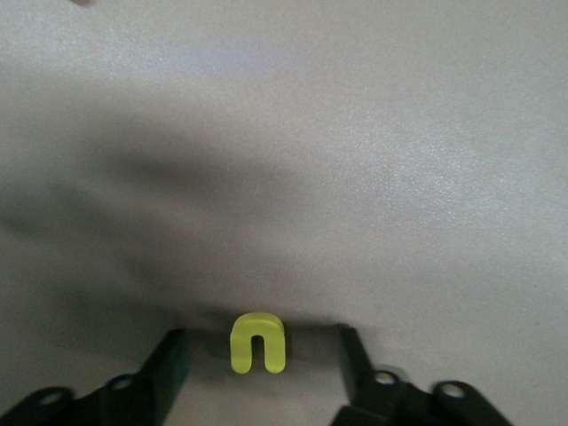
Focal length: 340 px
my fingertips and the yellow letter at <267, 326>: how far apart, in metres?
0.027
